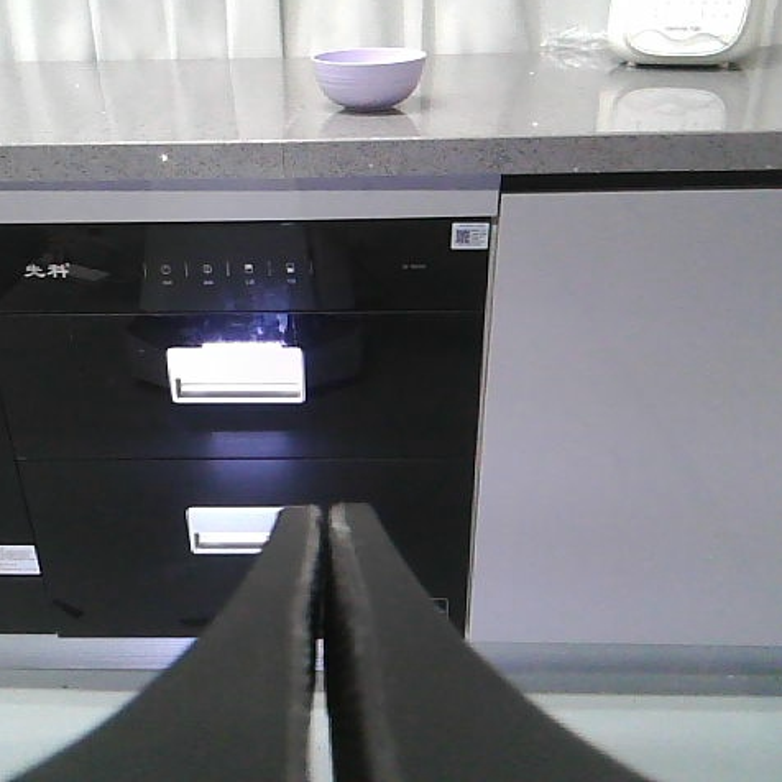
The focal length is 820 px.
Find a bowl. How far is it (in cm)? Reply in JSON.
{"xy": [363, 79], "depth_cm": 90.5}
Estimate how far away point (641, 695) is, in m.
1.213
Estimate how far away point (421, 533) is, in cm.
109.0
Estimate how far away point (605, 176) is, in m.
0.852
